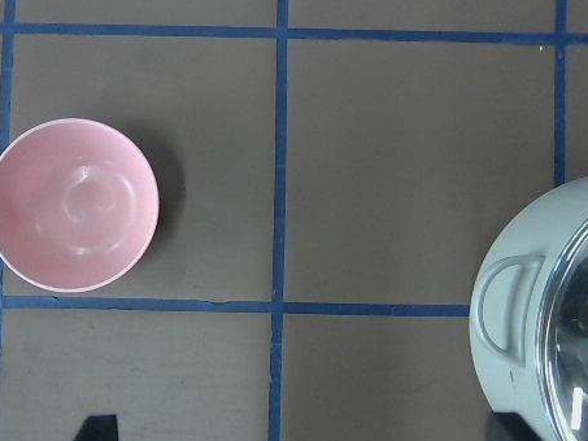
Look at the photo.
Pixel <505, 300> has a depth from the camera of 42.7 centimetres.
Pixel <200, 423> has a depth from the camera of 50.7 centimetres.
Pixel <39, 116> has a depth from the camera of 50.8 centimetres.
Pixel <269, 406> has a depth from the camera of 51.1 centimetres.
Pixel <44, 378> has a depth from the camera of 50.1 centimetres.
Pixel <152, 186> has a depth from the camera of 46.6 centimetres.
